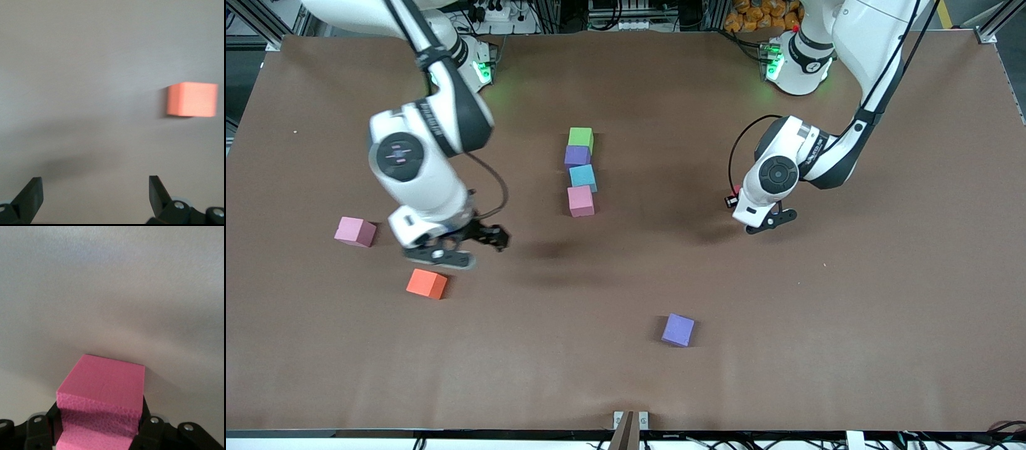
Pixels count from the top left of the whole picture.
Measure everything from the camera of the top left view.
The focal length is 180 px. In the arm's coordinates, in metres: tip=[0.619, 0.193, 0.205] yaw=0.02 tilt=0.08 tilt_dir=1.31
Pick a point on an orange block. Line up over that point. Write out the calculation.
Orange block: pixel (191, 100)
Going straight down, the gripper lands at: (100, 137)
Gap right in the image ≈ 0.162 m
Gap up in the image ≈ 0.073 m
Image right, in the arm's axes = (cos(yaw), sin(yaw)) = (cos(0.02), sin(0.02)) = (1.000, 0.020)
Image up, in the arm's axes = (-sin(yaw), cos(yaw)) = (-0.020, 1.000)
Move = gap right × image right + gap up × image up = 0.162 × (1.000, 0.020) + 0.073 × (-0.020, 1.000) = (0.161, 0.076) m
Goal = tip + move = (0.619, 0.193) + (0.161, 0.076) = (0.780, 0.269) m
Length of the move = √(0.161² + 0.076²) = 0.178 m
Lined up before the move (within 0.02 m)? 0.178 ≥ 0.02, so no
